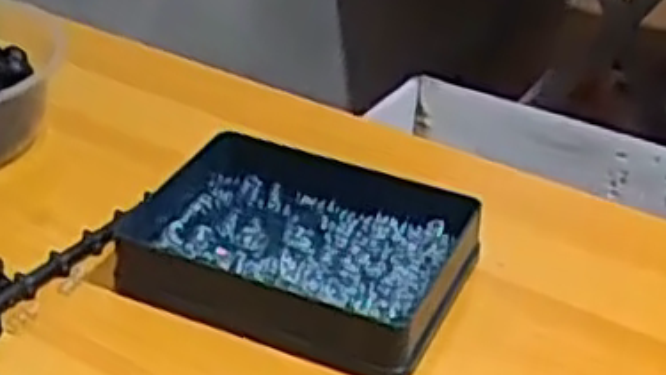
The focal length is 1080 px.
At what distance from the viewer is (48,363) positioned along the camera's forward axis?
462mm

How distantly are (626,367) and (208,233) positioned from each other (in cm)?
20.4

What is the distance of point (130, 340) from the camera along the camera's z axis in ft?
1.570

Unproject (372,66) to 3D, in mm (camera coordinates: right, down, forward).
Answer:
(58, -178, 1591)

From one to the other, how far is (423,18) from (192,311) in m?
1.035

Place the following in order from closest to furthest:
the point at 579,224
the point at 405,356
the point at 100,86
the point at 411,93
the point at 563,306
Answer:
1. the point at 405,356
2. the point at 563,306
3. the point at 579,224
4. the point at 100,86
5. the point at 411,93

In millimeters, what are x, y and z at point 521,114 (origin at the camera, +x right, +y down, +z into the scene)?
(198, -77, 1137)

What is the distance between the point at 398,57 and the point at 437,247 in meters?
1.068

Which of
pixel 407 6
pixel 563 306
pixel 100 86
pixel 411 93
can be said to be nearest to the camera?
pixel 563 306

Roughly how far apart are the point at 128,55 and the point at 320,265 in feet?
0.836

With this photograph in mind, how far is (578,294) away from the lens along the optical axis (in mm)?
516

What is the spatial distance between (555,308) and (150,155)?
24.3cm

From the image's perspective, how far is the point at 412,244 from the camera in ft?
1.731

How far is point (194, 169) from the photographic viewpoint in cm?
57.3

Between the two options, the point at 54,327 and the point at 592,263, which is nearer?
the point at 54,327

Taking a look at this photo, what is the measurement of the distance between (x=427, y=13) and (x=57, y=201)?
95.9 centimetres

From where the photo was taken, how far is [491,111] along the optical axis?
1155 millimetres

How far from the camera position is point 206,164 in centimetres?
57.5

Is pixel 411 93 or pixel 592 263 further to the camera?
pixel 411 93

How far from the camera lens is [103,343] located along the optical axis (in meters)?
0.476

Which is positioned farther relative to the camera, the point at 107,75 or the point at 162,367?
the point at 107,75

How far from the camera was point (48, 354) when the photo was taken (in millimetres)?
467

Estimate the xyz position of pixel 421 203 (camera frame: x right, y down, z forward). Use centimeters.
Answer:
(4.4, 0.8, 53.5)
